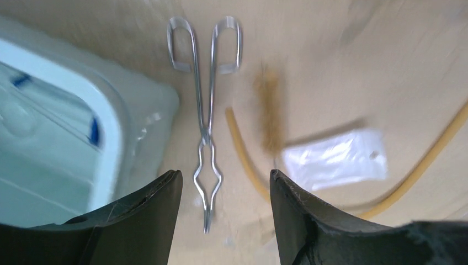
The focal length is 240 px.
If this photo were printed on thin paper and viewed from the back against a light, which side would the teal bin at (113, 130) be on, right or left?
right
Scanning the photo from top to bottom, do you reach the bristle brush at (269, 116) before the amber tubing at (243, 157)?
yes
